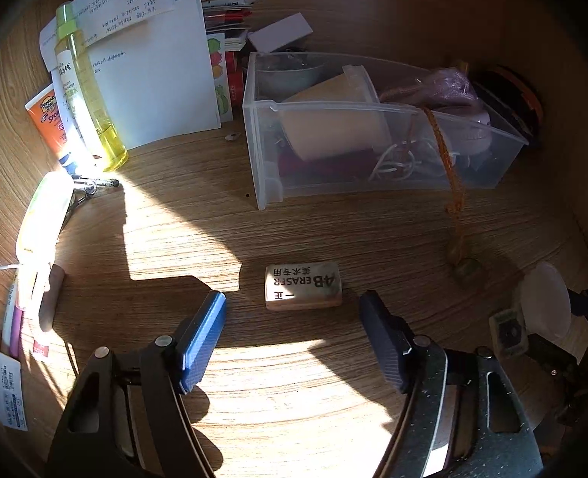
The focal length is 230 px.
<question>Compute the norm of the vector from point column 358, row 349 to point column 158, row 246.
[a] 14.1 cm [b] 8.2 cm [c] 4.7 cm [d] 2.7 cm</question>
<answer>[a]</answer>
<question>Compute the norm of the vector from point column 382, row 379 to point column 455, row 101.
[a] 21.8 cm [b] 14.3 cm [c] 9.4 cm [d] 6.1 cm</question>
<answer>[a]</answer>
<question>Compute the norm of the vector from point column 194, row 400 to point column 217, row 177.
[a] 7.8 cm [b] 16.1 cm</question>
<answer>[b]</answer>
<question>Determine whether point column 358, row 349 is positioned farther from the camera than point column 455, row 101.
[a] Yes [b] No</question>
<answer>[b]</answer>
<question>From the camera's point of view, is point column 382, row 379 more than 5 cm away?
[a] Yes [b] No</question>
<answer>[a]</answer>
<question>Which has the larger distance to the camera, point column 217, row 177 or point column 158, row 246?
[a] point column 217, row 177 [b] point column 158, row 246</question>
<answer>[a]</answer>
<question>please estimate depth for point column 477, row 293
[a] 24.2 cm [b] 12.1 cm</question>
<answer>[b]</answer>
